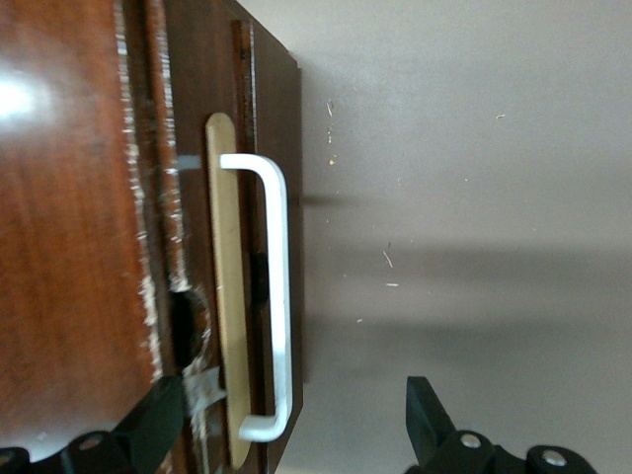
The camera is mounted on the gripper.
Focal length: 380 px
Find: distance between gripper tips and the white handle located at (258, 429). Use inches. roughly 3.0 inches
